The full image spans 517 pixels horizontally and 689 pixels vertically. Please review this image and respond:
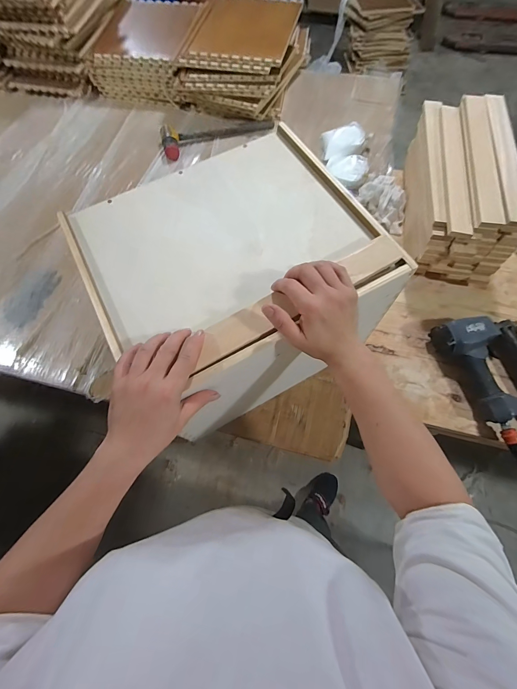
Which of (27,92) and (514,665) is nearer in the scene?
(514,665)

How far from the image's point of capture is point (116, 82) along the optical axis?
970 millimetres

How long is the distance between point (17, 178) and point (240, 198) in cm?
79.5

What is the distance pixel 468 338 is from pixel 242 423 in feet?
1.494

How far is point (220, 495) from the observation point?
50.92 inches

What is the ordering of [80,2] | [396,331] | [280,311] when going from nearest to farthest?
[280,311] → [396,331] → [80,2]

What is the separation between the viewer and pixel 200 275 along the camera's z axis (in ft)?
1.440

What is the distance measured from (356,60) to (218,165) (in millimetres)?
2442

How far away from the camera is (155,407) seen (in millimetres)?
316

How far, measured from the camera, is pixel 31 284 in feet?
2.425

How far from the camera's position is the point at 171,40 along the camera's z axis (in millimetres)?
1029

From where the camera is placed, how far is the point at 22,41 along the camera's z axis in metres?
0.936

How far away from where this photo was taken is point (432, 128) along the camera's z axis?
69.0 centimetres

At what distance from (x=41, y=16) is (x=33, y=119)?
256 millimetres

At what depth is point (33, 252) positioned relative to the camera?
30.48 inches

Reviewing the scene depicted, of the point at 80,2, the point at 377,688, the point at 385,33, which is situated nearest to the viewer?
the point at 377,688

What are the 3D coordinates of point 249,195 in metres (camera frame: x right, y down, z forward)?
(-0.013, -0.226, 0.475)

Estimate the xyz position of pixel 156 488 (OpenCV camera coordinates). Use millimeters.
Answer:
(-414, 583, 1263)

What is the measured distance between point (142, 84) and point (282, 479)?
146.5cm

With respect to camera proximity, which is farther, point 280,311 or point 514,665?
point 280,311

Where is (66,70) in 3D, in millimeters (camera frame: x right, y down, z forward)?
(-595, -851, 970)

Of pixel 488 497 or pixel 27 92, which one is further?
pixel 488 497

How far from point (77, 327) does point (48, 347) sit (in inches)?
2.91
